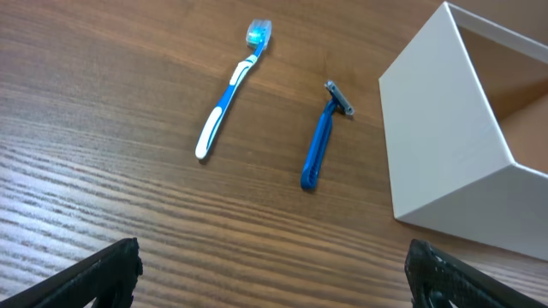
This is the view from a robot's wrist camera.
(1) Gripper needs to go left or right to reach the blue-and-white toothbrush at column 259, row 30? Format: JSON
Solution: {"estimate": "left"}
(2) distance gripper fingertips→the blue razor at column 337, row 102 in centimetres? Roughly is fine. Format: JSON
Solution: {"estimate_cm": 22}
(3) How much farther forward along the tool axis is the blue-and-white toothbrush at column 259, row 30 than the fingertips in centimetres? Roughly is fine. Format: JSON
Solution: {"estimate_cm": 26}
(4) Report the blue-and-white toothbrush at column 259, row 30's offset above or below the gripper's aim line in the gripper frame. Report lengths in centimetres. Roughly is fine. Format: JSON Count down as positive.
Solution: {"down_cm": -6}
